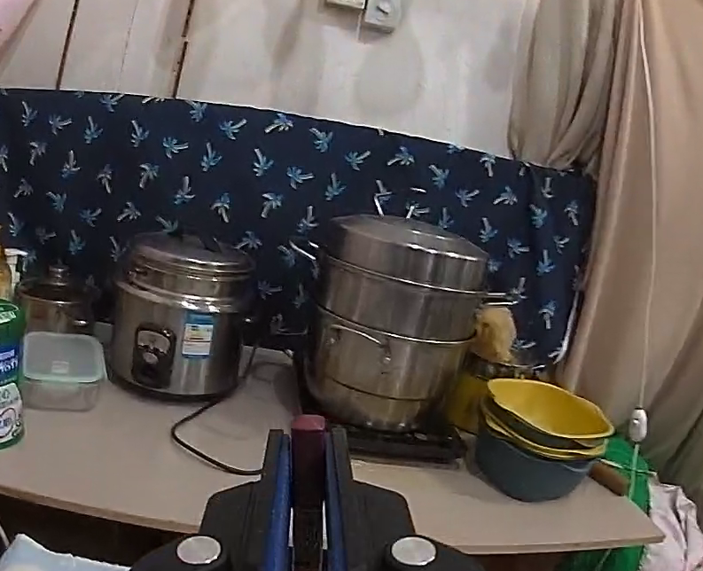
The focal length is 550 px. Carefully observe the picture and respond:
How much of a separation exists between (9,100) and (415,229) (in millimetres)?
893

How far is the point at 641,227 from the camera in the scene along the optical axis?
3.574 ft

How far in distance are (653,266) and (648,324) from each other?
0.456ft

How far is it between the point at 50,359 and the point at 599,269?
3.598ft

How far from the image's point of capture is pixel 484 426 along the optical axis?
0.87 m

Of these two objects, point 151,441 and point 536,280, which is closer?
point 151,441

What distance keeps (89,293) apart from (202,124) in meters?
0.41

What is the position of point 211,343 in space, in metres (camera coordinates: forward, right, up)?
(0.879, -0.231, -0.096)

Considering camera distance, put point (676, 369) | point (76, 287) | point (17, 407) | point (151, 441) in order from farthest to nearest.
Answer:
point (676, 369) → point (76, 287) → point (151, 441) → point (17, 407)

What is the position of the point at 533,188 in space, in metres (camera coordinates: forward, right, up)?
(1.170, 0.410, 0.218)

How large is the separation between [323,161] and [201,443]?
0.61 metres

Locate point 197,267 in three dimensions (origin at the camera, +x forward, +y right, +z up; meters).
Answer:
(0.849, -0.246, 0.030)

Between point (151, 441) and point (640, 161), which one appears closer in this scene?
point (151, 441)

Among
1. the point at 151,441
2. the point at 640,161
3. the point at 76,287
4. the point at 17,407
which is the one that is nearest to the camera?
the point at 17,407

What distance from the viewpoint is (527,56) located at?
1.25 meters

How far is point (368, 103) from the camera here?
3.961 ft

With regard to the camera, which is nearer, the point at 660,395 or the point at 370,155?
the point at 370,155

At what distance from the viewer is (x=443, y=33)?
1.20m

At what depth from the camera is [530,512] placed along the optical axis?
782mm

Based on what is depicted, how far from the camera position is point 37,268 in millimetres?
1048

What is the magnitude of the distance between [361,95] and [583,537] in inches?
39.62

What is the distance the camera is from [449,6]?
46.87 inches

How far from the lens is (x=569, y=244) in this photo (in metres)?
1.17
